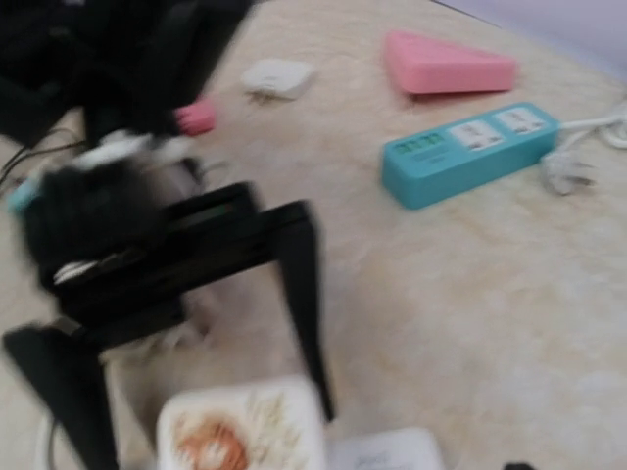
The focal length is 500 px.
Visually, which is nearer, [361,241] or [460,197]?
[361,241]

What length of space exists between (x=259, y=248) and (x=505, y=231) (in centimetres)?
21.3

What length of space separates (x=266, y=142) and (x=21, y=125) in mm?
242

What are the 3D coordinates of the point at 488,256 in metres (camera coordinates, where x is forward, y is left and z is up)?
(0.330, -0.123, -0.014)

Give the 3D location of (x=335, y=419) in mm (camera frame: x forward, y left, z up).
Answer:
(255, -14, -98)

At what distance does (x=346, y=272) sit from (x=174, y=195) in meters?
0.146

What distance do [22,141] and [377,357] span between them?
0.738 feet

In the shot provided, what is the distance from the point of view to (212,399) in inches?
6.56

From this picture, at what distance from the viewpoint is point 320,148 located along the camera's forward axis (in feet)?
1.400

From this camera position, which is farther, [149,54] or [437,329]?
[437,329]

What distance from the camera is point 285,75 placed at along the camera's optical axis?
49.2 centimetres

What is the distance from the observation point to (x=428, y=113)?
0.460 m

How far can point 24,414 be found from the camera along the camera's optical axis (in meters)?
0.261

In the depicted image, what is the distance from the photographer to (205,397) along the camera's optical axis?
6.61 inches

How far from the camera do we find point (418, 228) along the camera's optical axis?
352 mm

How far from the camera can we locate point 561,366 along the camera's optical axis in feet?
0.875

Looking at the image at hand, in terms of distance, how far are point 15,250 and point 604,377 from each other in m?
0.420

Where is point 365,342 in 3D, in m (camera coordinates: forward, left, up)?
(0.289, -0.034, -0.063)

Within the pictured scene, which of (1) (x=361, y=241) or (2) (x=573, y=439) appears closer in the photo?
(2) (x=573, y=439)

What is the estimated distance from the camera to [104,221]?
0.122m

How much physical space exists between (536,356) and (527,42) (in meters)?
0.460

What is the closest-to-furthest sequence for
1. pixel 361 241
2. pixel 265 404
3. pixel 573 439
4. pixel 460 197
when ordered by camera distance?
1. pixel 265 404
2. pixel 573 439
3. pixel 361 241
4. pixel 460 197

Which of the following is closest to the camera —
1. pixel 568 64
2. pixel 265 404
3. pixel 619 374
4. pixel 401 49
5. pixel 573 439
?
pixel 265 404
